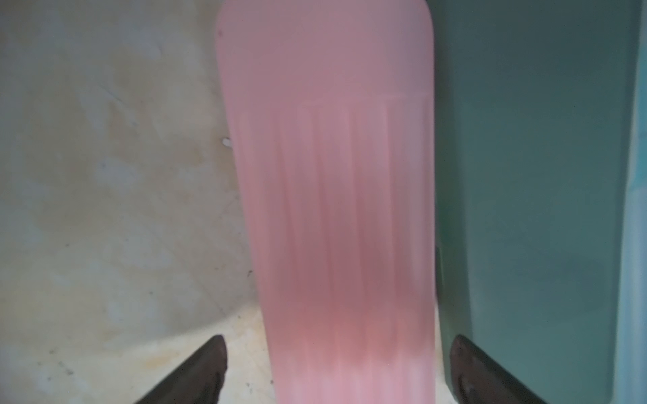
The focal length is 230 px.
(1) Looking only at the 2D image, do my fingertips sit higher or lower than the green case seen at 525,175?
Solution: lower
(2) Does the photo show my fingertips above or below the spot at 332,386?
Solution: above
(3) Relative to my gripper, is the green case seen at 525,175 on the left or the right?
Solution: right
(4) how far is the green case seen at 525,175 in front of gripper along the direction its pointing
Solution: 2.9 cm
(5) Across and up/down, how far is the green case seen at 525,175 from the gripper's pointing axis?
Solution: right: 8.2 cm / up: 5.8 cm
